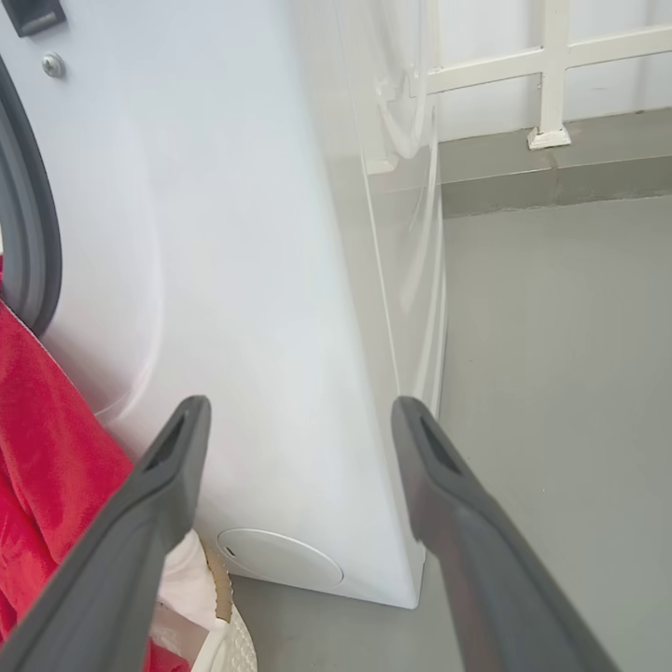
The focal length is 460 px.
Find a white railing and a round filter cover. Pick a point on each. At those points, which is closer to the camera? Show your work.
White railing: pixel (548, 75), depth ≈ 83.9 cm
Round filter cover: pixel (277, 559), depth ≈ 38.5 cm
Compare the depths: 38.5 < 83.9
Closer to the camera: round filter cover
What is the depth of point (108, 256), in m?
0.231
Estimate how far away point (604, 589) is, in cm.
37.5
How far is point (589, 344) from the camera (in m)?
0.586
